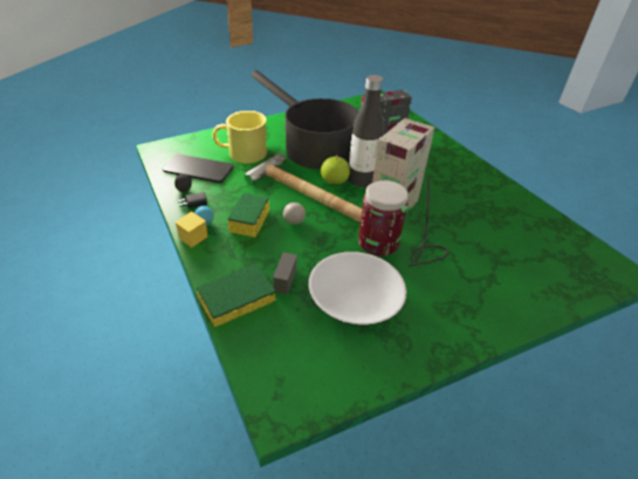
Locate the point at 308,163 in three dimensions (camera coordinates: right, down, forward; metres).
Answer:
(-0.027, -0.174, 1.059)

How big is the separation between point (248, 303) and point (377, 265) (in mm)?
232

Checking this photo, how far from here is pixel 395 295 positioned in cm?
77.6

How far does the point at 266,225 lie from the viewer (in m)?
0.913

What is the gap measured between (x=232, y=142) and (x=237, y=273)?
1.300 feet

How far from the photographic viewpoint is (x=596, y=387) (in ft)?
4.875

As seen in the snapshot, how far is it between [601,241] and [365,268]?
1.458 ft

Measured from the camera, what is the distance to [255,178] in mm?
1003

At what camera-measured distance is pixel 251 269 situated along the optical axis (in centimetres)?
78.6

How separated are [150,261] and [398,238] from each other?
1210mm

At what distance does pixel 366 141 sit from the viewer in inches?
37.17

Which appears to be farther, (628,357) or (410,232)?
(628,357)

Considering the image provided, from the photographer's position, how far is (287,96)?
1.117m

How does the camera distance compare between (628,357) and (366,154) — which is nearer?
(366,154)

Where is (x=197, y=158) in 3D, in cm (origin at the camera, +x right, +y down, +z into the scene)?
(-29.0, -19.2, 106.7)

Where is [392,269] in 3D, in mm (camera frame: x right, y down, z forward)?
(119, 50, 800)

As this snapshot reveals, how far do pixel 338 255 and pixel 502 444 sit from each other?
2.810 feet

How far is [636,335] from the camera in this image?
163.7 centimetres

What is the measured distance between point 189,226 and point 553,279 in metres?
0.637

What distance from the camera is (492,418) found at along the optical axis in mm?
1385
